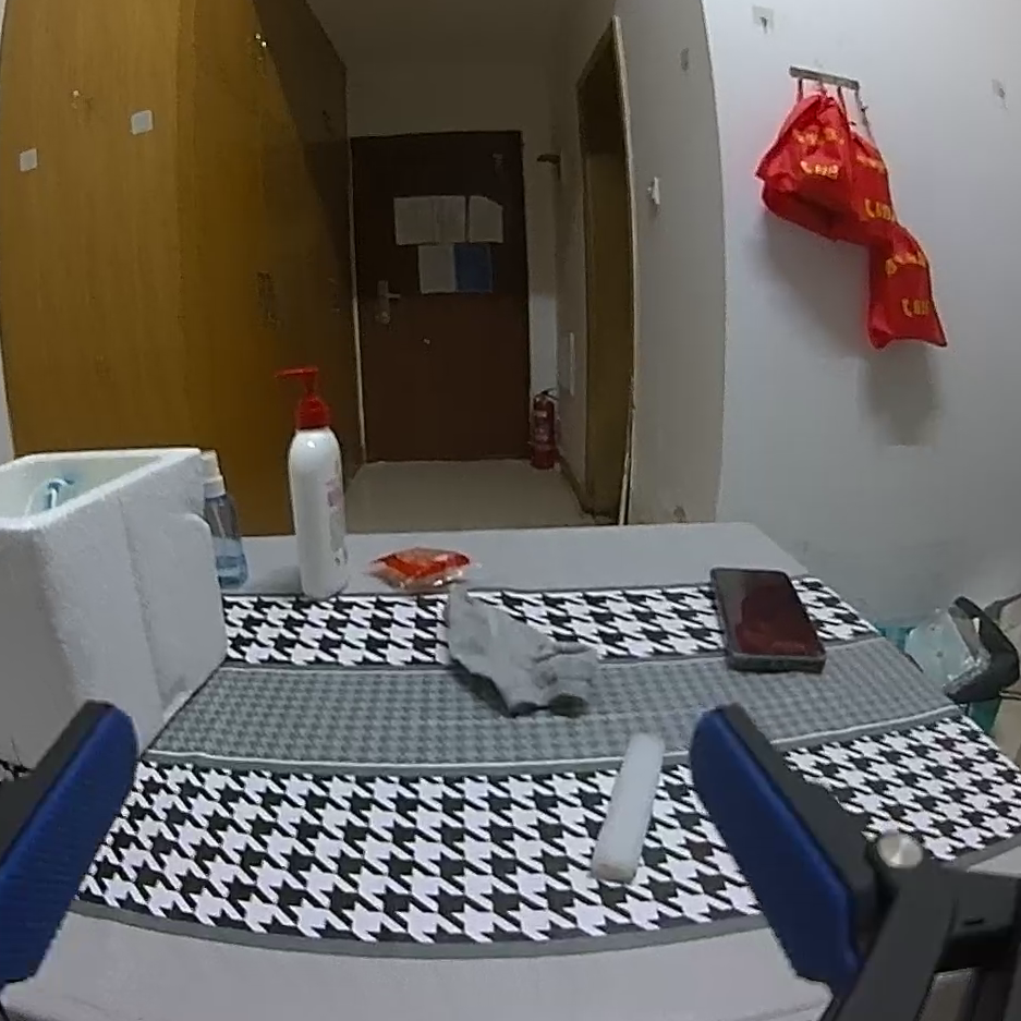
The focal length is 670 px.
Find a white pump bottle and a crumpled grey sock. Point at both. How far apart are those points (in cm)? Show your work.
White pump bottle: pixel (318, 503), depth ≈ 56.3 cm
Crumpled grey sock: pixel (520, 646), depth ≈ 47.4 cm
Gap across the image ≈ 18.9 cm
Depth gap = 56.3 - 47.4 = 8.9 cm
Distance = √(gap across the image² + depth gap²) = √(18.9² + 8.9²) = 20.9 cm
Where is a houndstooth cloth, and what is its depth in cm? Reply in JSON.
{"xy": [368, 831], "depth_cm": 31.5}
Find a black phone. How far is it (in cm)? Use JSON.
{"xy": [766, 619], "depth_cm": 47.3}
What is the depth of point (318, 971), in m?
0.230
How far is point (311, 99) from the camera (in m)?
2.699
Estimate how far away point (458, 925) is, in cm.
25.3
